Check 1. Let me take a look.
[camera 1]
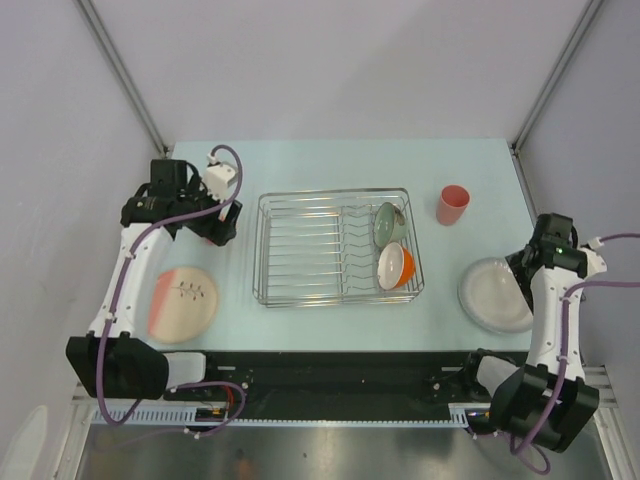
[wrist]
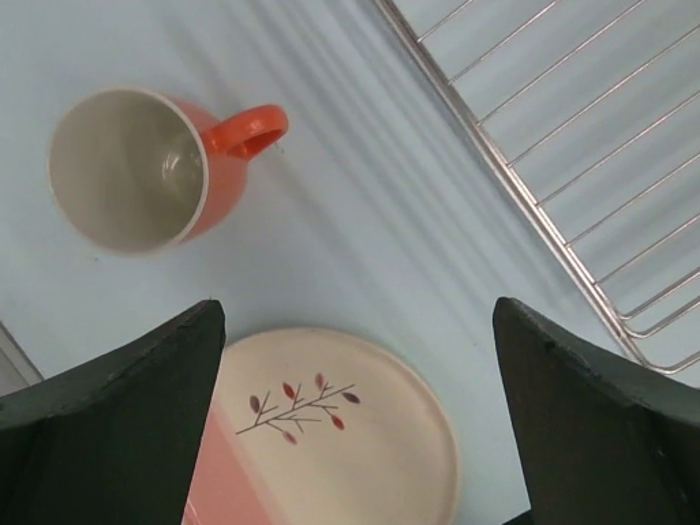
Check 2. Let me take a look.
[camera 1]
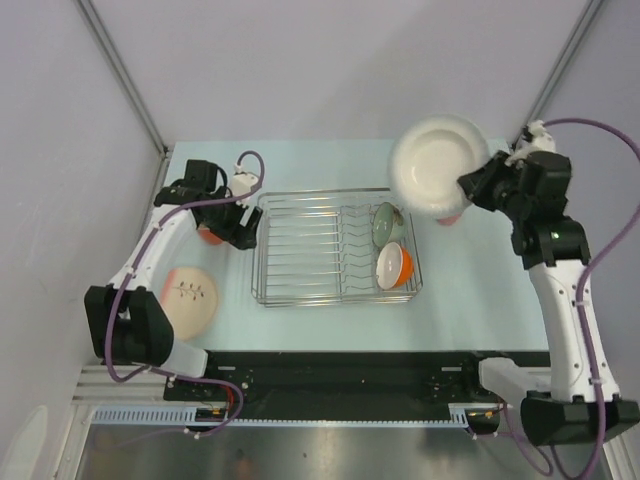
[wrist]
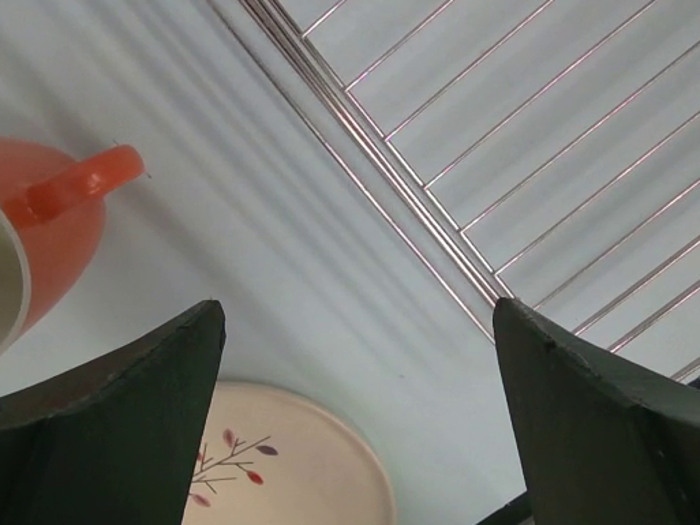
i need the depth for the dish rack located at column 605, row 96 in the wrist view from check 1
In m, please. About 0.318 m.
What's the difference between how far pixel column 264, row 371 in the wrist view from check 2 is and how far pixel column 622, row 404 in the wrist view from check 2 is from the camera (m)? About 0.233 m.
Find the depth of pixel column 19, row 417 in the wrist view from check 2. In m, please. About 0.071 m.
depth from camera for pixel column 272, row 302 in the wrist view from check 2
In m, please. About 0.297 m.
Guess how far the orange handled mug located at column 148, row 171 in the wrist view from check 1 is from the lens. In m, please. About 0.342 m.
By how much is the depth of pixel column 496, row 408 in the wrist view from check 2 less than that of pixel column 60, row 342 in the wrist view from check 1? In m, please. 0.060 m.
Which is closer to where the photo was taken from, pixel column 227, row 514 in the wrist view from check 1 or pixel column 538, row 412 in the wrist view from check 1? Pixel column 538, row 412 in the wrist view from check 1.
